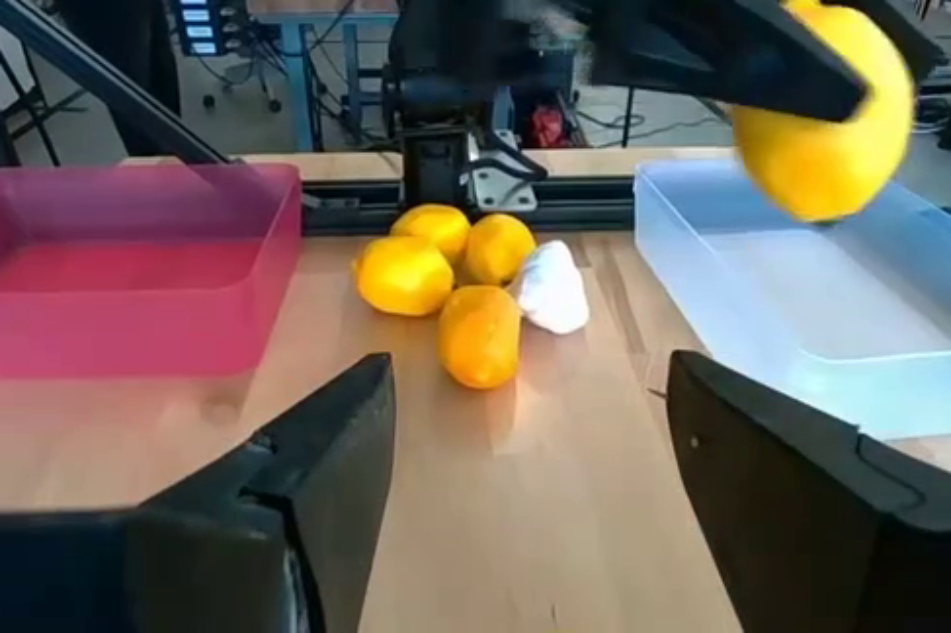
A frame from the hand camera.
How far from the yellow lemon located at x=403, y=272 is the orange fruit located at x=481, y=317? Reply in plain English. The 3D distance between the orange fruit located at x=481, y=317 and the yellow lemon located at x=403, y=272 comes to 0.079 m.
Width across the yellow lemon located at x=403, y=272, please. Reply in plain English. A gripper closing on the yellow lemon located at x=403, y=272 needs an opening of about 0.066 m.
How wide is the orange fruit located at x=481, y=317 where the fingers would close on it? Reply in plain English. The real width of the orange fruit located at x=481, y=317 is roughly 0.047 m.
